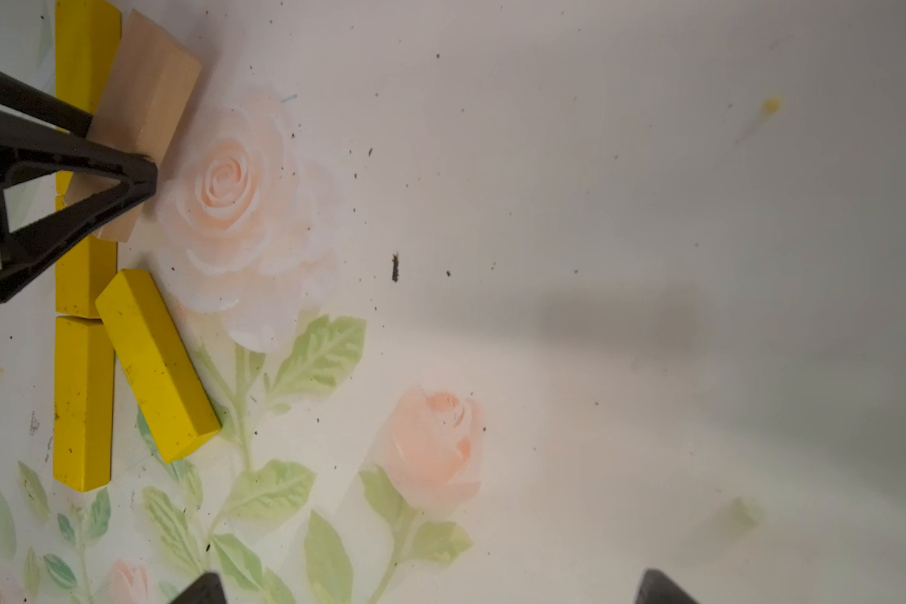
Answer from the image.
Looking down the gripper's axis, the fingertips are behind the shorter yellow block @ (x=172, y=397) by 0.112 meters.
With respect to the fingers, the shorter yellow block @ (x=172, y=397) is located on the left.
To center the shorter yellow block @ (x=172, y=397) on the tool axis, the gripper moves 0.129 meters to the left and 0.025 meters down.
